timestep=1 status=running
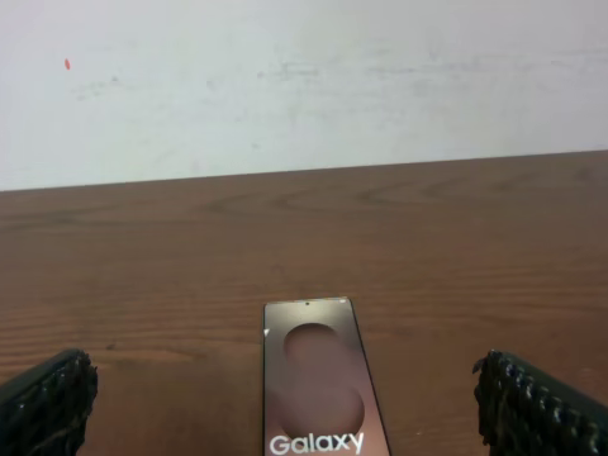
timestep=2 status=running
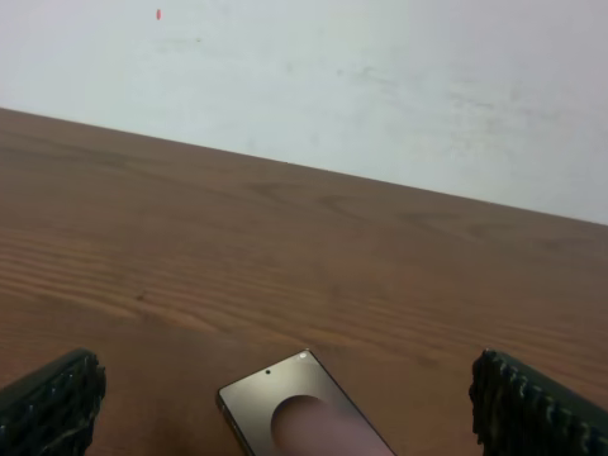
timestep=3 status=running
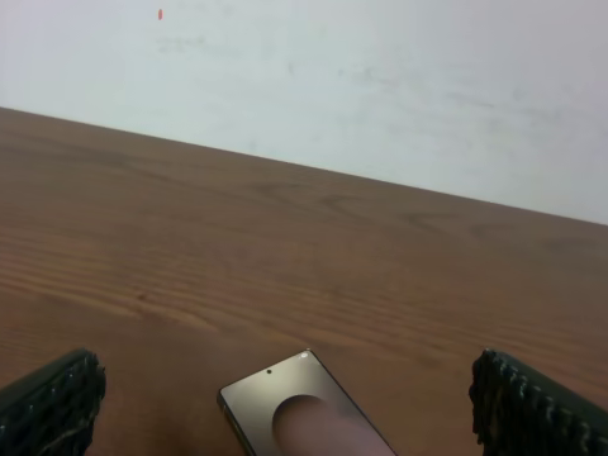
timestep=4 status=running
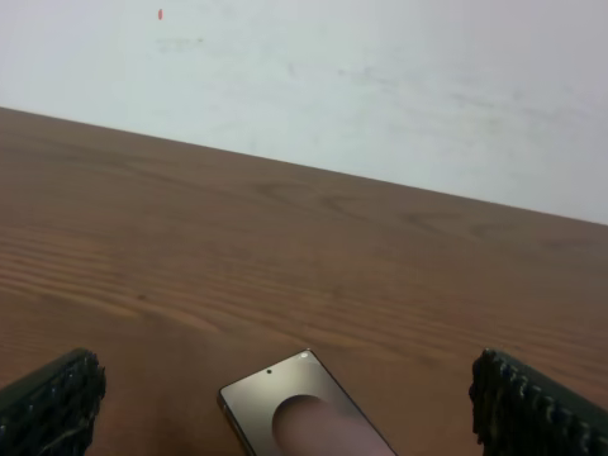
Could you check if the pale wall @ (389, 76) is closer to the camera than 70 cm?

yes

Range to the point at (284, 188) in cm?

54.4 cm

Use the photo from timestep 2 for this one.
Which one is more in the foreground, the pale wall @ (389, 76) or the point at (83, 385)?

the point at (83, 385)

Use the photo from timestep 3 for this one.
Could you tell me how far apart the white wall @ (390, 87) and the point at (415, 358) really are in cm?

37.2 cm

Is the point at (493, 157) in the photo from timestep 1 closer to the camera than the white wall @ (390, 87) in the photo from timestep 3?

no

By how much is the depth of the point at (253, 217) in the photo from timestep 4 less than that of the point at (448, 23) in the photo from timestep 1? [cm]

9.3 cm

